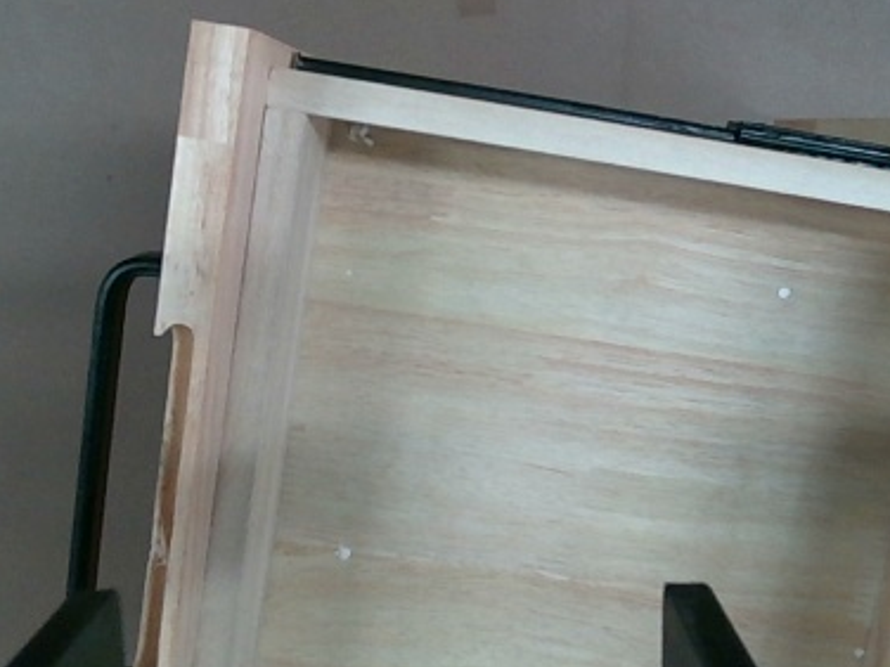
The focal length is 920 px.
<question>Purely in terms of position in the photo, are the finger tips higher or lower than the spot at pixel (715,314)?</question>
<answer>lower</answer>
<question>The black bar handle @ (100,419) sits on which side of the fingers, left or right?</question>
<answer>left</answer>
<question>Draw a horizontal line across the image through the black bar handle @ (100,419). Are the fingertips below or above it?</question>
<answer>below</answer>
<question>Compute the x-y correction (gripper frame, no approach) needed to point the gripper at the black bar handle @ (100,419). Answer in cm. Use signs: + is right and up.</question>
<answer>-11.6, -3.3</answer>
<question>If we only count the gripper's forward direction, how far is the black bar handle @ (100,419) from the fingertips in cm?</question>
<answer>16.8</answer>
